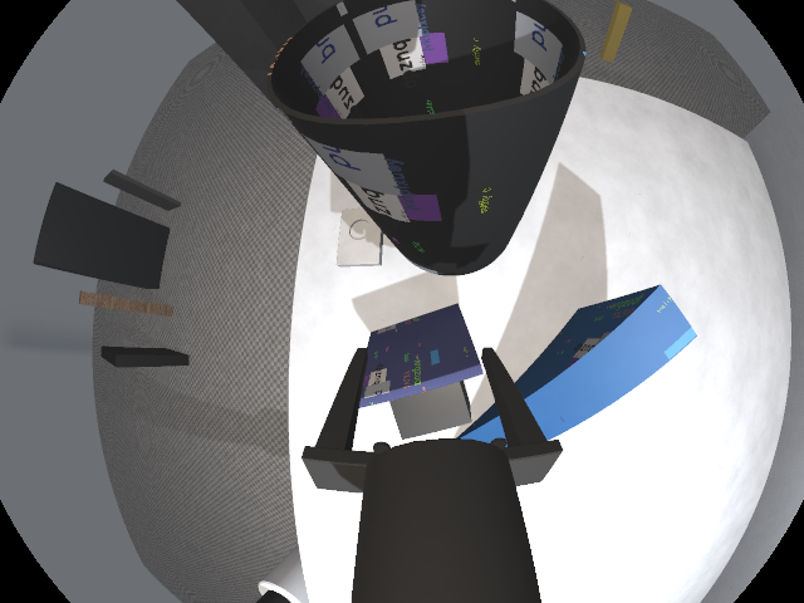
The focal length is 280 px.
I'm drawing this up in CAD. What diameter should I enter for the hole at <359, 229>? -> 0.023 metres
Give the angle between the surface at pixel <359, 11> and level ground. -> 90 deg
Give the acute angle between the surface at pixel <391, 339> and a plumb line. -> 32 deg
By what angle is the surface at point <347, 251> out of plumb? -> 90 deg
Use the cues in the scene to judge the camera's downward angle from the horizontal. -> 76 deg
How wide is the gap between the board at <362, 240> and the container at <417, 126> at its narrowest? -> 0.005 metres
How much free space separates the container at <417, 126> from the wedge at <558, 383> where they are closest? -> 0.088 metres
